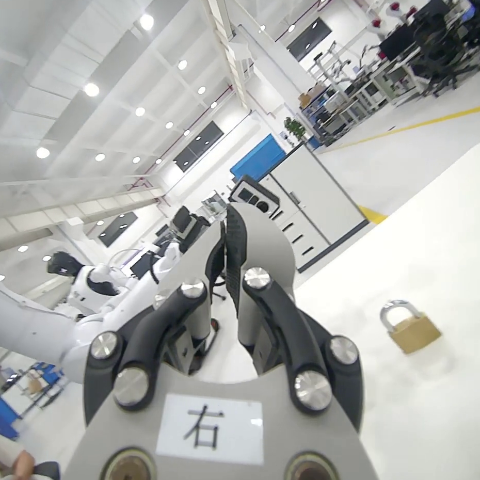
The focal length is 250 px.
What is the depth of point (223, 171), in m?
6.061
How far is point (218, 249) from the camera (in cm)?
10.8
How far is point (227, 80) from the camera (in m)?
6.271
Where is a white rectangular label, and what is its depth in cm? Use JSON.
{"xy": [200, 428], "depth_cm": 5.1}
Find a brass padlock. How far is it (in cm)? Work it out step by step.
Position in the image: (415, 331)
Edge pixels: (391, 338), (421, 312)
Size in pixels = √((421 − 391)² + (338 − 312)²) = 40 px
Physical size ≈ 4.1 cm
Distance from the camera = focal length × physical size ÷ size in pixels = 250 × 4.1 ÷ 40 = 25.6 cm
